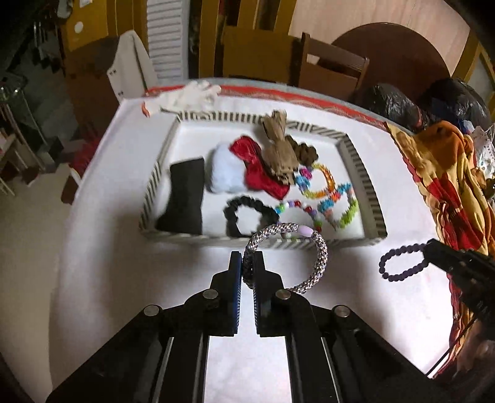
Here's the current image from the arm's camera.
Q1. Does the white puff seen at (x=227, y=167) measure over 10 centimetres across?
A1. No

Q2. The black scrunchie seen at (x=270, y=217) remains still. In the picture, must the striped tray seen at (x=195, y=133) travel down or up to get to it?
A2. Down

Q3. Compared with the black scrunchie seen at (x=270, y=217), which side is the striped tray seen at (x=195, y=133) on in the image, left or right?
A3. Left

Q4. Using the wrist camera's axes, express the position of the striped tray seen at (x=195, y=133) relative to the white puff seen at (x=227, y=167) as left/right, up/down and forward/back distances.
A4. Left by 6.9 centimetres, up by 8.0 centimetres, forward by 7.4 centimetres

